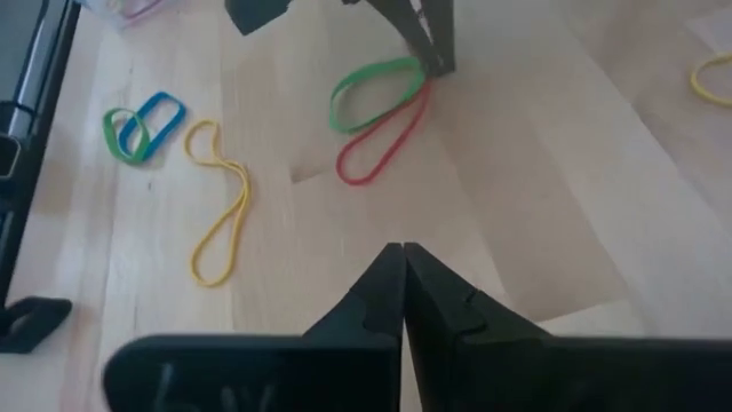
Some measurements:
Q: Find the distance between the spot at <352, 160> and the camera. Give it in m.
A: 0.224 meters
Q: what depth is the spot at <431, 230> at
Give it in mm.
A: 190 millimeters
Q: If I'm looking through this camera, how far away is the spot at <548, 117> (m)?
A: 0.198 meters
